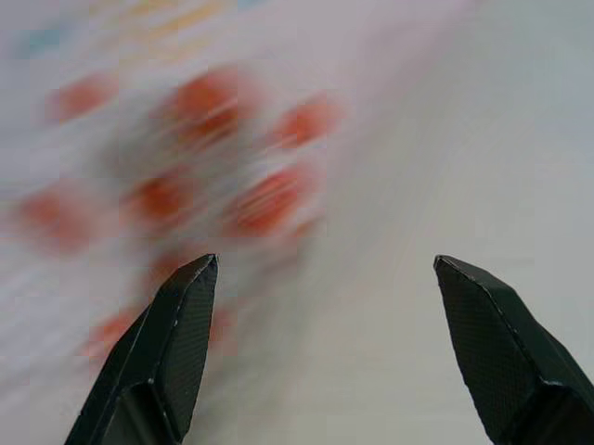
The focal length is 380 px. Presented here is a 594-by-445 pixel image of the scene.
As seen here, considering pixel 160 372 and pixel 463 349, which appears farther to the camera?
pixel 463 349

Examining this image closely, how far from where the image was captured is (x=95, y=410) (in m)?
0.061

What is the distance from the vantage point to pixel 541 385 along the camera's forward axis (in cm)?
6.5

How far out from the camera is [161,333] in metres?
0.074

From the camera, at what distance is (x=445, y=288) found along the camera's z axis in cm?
10.8

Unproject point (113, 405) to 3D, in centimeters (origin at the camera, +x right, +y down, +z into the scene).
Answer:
(-3.1, 3.1, 6.2)

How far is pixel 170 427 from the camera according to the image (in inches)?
2.83

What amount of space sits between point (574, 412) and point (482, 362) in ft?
0.068

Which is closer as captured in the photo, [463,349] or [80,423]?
[80,423]

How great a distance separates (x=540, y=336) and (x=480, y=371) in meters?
0.018

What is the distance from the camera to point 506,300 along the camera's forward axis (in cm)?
8.1

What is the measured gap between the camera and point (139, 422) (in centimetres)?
6.7

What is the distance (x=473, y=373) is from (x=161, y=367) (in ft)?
0.228

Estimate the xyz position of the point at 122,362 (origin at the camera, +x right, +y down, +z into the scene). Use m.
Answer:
(-0.032, 0.026, 0.069)

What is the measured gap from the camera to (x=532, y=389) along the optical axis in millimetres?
68

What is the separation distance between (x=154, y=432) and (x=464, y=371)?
0.072 metres

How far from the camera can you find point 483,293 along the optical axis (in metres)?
0.084

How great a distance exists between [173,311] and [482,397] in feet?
0.231

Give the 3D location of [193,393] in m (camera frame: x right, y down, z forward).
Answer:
(-0.023, 0.039, 0.084)
